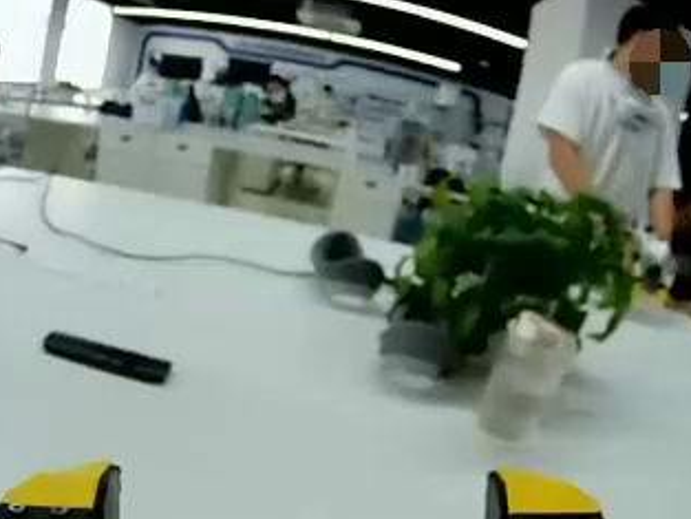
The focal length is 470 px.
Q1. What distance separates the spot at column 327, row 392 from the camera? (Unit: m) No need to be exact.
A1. 0.51 metres

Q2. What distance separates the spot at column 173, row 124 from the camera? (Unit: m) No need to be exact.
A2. 2.81 metres

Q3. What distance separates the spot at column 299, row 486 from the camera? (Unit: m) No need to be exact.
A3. 0.36 metres

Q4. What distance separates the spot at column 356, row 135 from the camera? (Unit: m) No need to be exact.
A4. 3.34 metres

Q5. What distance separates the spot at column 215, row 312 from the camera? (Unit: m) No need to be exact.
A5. 0.63 metres

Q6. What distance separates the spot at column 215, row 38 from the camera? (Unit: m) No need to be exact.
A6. 4.64 metres

